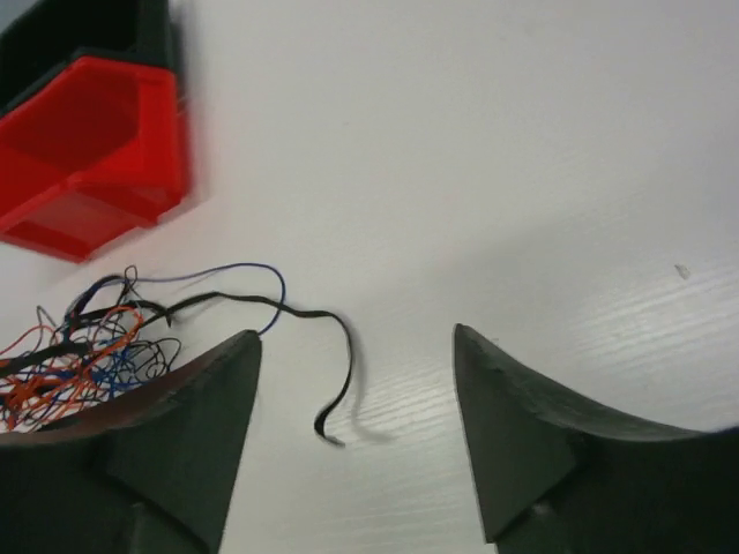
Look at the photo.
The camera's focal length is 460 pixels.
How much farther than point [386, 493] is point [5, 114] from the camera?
148 millimetres.
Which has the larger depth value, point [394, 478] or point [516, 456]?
Point [394, 478].
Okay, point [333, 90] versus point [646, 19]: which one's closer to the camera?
Point [646, 19].
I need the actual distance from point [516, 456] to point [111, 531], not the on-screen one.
68 millimetres.
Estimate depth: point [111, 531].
67 millimetres.
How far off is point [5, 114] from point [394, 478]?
442 millimetres.
